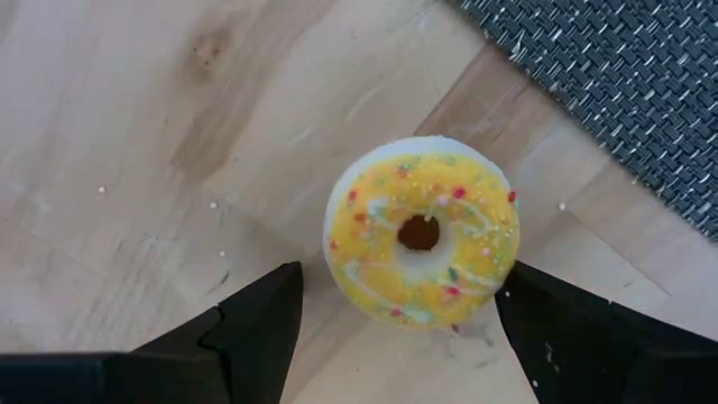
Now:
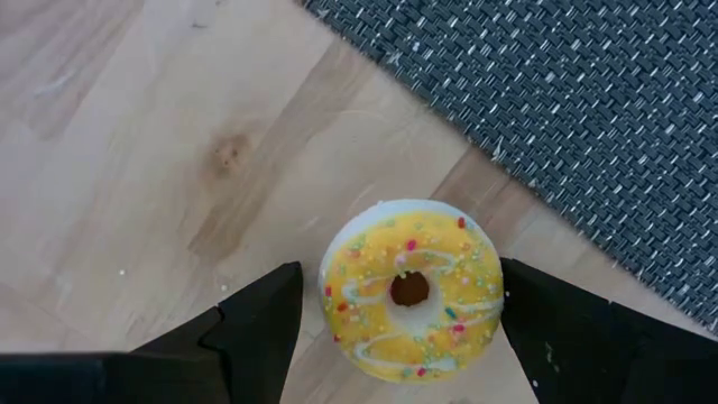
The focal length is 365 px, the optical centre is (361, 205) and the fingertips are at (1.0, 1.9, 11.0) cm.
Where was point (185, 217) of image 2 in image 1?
[165, 127]
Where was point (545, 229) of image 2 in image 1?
[564, 141]
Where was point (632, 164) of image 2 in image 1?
[669, 65]
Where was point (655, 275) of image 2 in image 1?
[677, 192]
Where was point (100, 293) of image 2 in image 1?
[80, 213]
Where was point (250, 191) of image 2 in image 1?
[236, 97]
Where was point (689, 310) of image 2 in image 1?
[706, 229]
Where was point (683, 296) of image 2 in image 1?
[703, 215]
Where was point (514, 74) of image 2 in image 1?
out of view
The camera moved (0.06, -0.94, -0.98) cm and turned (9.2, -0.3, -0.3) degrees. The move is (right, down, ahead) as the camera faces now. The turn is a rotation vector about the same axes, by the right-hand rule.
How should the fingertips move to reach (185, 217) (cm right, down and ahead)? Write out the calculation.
Same point in image 1: (165, 127)
Lens distortion: small
Without the rotation = (165, 127) rotated by (-9.2, 0.3, 0.3) degrees = (172, 186)
Parallax in y = 186 - 217 = -31 px
Pixels from centre = 186 - 205 = -19 px
Depth = (focal length * move down - pixels from centre * move ahead) / parallax = (365 * (-0.94) - (-19) * (-0.98)) / (-31) = (-343.1 - 18.62) / (-31) = -361.72 / (-31) = 11.7 cm
Right of the camera = (x - centre x) * depth / focal length = (185 - 361) * 11.7 / 365 = -5.6 cm
Down from the camera = (y - centre y) * depth / focal length = (217 - 205) * 11.7 / 365 = 0.4 cm
From the fingertips = (right, down, depth) - fingertips = (-5.6, 0.4, 11.7) - (1.0, 1.9, 11.0) = (-6.6, -1.5, 0.7) cm
If I closed now, would that point be between the fingertips? no
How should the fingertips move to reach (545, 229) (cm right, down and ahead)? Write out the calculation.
Same point in image 1: (564, 141)
Lens distortion: small
Without the rotation = (564, 141) rotated by (-9.2, 0.3, 0.3) degrees = (564, 201)
Parallax in y = 201 - 229 = -28 px
Pixels from centre = 201 - 205 = -4 px
Depth = (focal length * move down - pixels from centre * move ahead) / parallax = (365 * (-0.94) - (-4) * (-0.98)) / (-28) = (-343.1 - 3.92) / (-28) = -347.02 / (-28) = 12.4 cm
Right of the camera = (x - centre x) * depth / focal length = (545 - 361) * 12.4 / 365 = 6.3 cm
Down from the camera = (y - centre y) * depth / focal length = (229 - 205) * 12.4 / 365 = 0.8 cm
From the fingertips = (right, down, depth) - fingertips = (6.3, 0.8, 12.4) - (1.0, 1.9, 11.0) = (5.3, -1.1, 1.4) cm
If I closed now, would that point be between the fingertips? no
